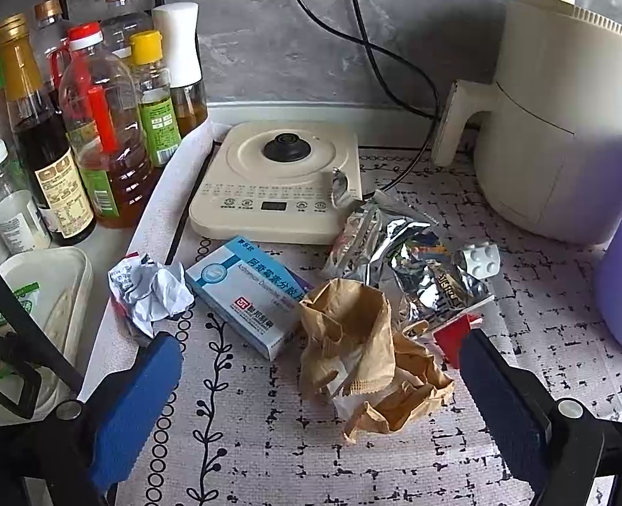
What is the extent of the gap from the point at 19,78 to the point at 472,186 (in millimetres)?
520

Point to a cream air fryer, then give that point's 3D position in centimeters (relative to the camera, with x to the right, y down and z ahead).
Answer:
[575, 114], at (24.5, -12.5, 25.8)

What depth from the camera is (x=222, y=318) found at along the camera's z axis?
285mm

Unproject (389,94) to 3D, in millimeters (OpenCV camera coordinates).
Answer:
(107, -213, 457)

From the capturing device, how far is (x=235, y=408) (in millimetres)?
238

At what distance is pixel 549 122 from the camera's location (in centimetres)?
28.0

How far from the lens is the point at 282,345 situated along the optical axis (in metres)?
0.263

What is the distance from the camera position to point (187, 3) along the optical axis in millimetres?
340

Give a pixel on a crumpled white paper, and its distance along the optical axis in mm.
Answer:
[148, 290], 251 mm

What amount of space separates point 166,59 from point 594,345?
0.549 meters

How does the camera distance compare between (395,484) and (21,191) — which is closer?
(395,484)

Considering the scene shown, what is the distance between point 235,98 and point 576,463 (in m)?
0.527

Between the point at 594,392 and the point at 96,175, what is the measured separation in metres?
0.506

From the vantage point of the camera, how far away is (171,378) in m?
0.103

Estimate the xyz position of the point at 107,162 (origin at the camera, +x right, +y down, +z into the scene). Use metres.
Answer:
(-0.200, -0.086, 0.314)

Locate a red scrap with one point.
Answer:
(456,335)

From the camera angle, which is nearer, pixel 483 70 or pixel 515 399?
pixel 515 399

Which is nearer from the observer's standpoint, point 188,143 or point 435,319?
point 435,319

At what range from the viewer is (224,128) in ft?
1.615

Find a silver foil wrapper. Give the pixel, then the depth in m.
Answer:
(414, 264), 0.279 m

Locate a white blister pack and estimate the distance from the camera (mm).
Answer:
(481, 261), 317 mm

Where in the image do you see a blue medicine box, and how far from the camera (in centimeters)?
(250,293), 28.2 centimeters

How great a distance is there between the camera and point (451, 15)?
385mm
